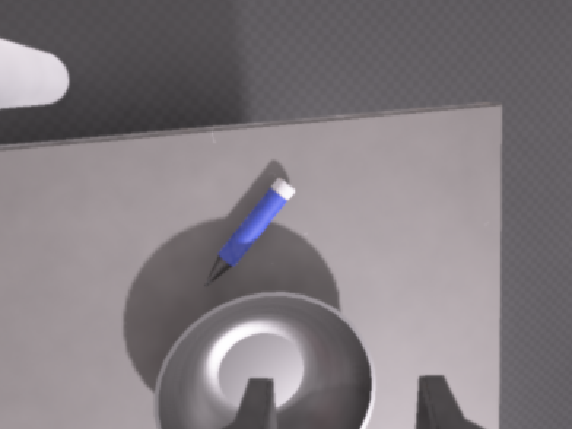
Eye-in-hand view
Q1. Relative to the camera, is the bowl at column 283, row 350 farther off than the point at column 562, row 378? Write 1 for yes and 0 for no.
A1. 0

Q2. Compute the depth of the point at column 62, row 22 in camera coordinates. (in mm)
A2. 1032 millimeters

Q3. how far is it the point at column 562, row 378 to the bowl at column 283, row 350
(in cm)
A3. 118.8 centimeters

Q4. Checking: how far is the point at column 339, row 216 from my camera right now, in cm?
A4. 45.2 centimeters

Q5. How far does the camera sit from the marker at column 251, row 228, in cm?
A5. 42.5 centimeters

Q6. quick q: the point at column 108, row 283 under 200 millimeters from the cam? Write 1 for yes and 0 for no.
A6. 0

